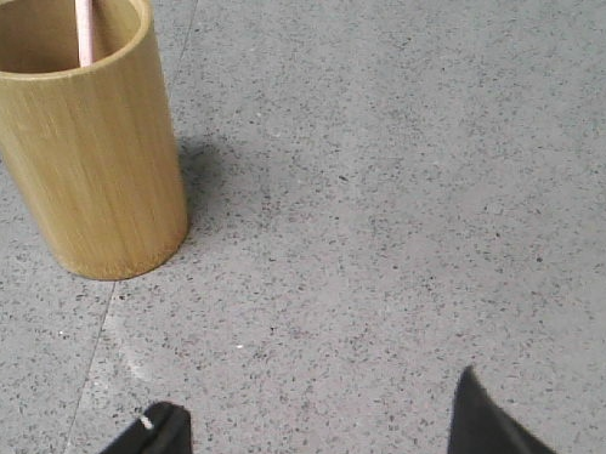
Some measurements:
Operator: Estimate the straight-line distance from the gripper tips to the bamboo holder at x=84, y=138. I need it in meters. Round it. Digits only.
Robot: 0.19
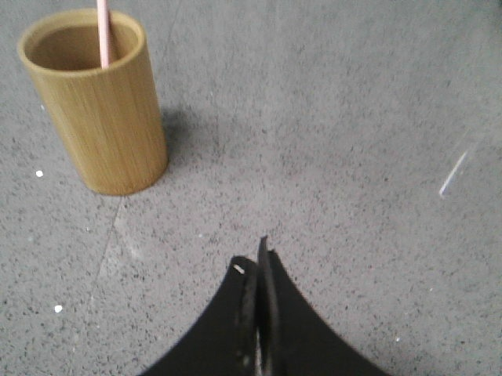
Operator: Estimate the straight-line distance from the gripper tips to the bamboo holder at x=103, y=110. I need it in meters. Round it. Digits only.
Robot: 0.19
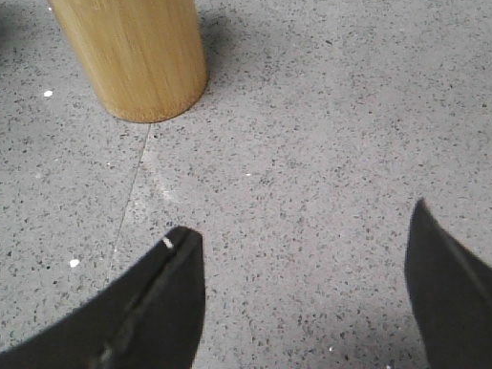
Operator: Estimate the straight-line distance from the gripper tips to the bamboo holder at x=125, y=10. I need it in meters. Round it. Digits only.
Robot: 0.19
